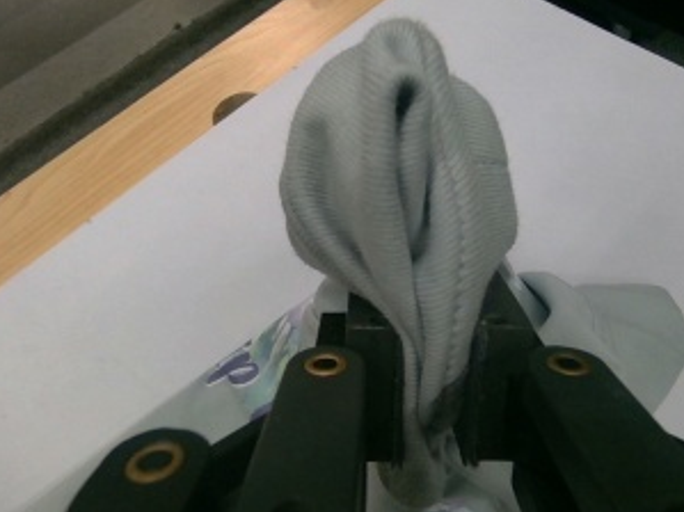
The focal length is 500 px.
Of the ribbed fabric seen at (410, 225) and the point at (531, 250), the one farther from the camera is the point at (531, 250).
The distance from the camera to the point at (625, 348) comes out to 272 mm.
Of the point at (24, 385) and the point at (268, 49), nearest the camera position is the point at (24, 385).
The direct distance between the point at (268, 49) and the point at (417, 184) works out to 422 mm.
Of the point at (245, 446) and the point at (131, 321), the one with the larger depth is the point at (131, 321).
